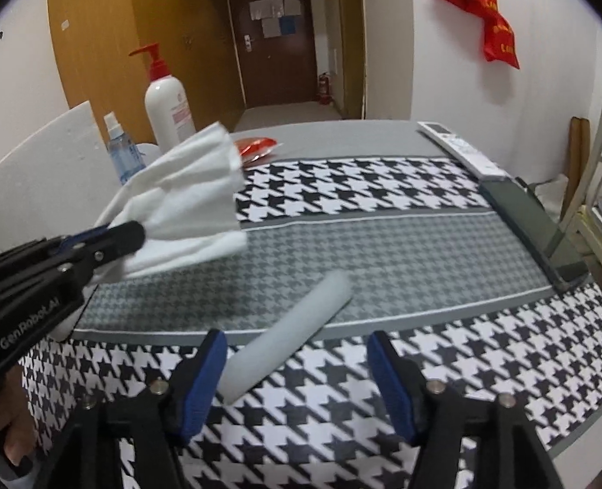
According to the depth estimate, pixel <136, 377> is 0.141 metres from the camera.
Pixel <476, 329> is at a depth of 0.147 metres.
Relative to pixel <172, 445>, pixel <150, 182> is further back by 0.092 metres.
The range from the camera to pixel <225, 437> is 0.114 metres.
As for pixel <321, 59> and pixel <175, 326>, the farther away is pixel <321, 59>.
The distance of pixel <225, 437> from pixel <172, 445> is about 0.085 metres.
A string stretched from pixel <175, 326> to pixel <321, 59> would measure 3.845 metres.
